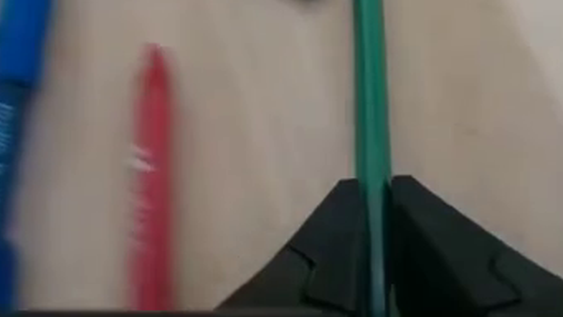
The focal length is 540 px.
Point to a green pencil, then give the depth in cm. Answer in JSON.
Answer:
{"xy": [367, 56], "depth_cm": 10.9}

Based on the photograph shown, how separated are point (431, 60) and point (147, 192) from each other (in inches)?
2.54

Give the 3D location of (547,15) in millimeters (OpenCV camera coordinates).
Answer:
(59, -32, 113)

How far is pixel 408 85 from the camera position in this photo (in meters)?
0.110

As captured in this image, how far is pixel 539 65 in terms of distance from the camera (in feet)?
0.358

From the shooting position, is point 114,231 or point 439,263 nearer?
point 439,263

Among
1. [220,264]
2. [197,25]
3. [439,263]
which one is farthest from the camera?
[197,25]

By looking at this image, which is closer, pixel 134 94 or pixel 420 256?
pixel 420 256

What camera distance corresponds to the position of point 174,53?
12.3 cm

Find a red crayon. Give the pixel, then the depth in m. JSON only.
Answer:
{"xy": [149, 172], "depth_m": 0.106}

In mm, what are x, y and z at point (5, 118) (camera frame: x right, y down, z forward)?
(-56, -8, 113)

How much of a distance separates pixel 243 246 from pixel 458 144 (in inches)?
1.83

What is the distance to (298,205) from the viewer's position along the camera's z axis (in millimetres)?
104

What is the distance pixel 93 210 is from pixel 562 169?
0.309 feet

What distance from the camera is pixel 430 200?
3.61 inches

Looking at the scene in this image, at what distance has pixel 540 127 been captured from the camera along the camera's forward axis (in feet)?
0.343

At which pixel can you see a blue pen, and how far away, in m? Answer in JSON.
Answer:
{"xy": [7, 123], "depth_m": 0.113}

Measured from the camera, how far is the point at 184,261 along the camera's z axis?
10.4 centimetres

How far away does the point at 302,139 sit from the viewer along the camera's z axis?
0.352ft

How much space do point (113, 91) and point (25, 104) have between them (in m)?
0.018
